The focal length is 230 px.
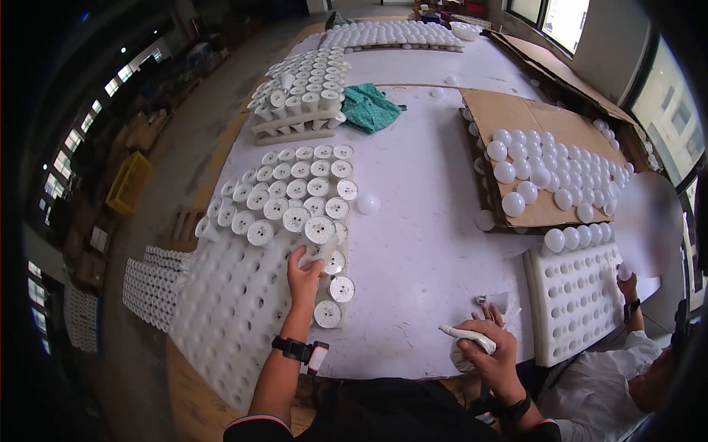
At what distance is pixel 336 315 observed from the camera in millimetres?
494

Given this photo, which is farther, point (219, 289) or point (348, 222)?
point (348, 222)

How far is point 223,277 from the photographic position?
20.10 inches

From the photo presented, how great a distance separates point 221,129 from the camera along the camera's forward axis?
7.016 feet

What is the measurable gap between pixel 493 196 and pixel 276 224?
616 millimetres

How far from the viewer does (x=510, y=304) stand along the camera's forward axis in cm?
53.3

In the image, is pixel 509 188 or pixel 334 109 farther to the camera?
pixel 334 109

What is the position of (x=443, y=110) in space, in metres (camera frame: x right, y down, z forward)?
(0.341, -0.493, 0.891)

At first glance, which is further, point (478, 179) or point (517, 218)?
point (478, 179)

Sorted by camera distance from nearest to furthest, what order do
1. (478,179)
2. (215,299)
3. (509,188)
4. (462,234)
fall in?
(215,299), (509,188), (462,234), (478,179)

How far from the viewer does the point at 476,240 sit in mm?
627

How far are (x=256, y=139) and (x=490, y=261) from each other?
1.041 meters

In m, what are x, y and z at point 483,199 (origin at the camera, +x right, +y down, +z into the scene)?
(0.383, -0.070, 0.677)

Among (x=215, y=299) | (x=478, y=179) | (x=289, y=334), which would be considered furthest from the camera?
(x=478, y=179)

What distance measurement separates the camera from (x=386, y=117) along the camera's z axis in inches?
33.44

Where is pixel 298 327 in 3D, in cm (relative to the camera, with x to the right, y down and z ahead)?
(-12.3, 19.4, 36.6)

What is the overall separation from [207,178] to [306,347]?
218.5 cm

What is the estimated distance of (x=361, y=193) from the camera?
0.739 m

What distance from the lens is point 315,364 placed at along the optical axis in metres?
0.346

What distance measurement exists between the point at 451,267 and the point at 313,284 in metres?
0.390

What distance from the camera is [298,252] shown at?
474mm

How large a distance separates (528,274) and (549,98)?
1.313m

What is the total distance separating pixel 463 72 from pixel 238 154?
1.408 m
